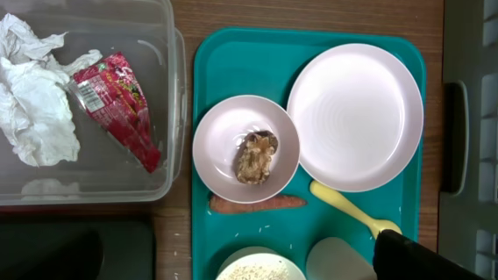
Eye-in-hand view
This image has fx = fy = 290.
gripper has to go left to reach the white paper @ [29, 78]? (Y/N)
Y.
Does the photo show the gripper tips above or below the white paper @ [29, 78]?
Below.
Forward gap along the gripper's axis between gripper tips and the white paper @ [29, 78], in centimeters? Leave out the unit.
21.5
